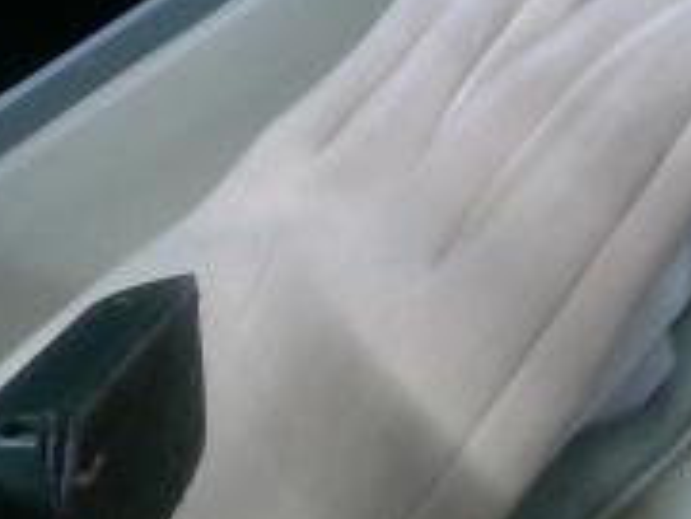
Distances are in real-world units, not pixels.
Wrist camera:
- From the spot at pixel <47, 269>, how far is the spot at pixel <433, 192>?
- 147 millimeters.
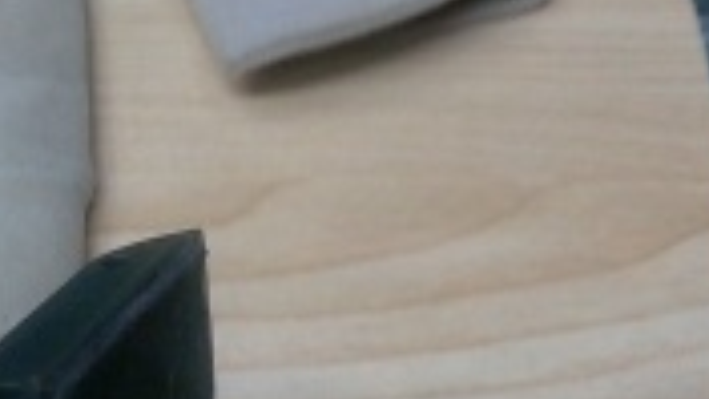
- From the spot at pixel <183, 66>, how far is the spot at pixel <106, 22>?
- 31 millimeters.
